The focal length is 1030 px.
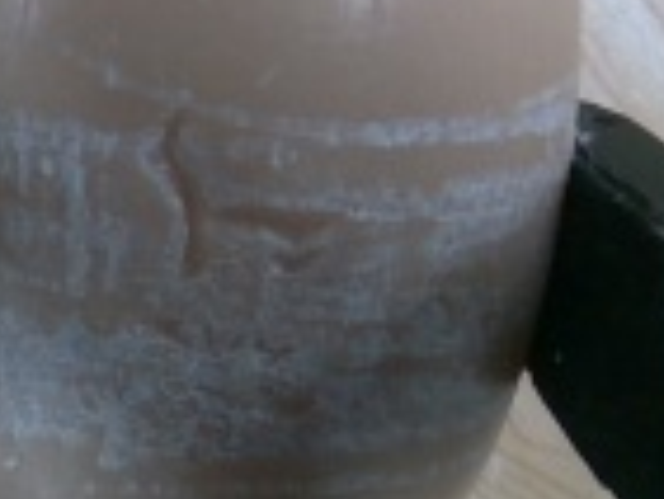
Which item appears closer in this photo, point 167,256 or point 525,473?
point 167,256

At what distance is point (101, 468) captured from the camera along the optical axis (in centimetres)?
8.0

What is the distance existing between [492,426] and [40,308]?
0.133 feet

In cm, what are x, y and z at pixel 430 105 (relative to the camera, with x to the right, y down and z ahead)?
(0.7, -1.0, 7.3)

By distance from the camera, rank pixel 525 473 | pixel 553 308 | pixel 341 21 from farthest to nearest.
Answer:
pixel 525 473 → pixel 553 308 → pixel 341 21

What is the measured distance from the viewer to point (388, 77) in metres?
0.071

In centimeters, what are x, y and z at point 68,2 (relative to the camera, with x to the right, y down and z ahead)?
(-1.7, -1.6, 6.5)

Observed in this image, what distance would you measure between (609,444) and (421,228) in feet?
0.084

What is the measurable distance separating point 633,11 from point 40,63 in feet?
0.278

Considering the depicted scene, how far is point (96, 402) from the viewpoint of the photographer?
0.077 m

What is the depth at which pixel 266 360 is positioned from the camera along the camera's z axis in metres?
0.077

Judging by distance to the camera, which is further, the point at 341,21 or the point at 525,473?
the point at 525,473

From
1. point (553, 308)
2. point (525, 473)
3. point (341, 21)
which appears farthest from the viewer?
point (525, 473)

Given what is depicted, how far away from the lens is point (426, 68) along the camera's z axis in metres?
0.072

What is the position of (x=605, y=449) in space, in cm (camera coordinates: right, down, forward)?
(2.1, 1.6, 8.9)

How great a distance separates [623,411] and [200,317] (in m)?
0.034

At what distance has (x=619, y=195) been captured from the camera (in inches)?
3.34

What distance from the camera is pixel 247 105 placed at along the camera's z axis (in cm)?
6.9

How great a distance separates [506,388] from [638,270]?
1.7 centimetres

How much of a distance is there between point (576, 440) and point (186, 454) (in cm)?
3.4

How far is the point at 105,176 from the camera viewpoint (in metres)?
0.069

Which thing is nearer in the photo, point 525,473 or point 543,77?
point 543,77

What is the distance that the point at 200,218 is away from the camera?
0.234 ft
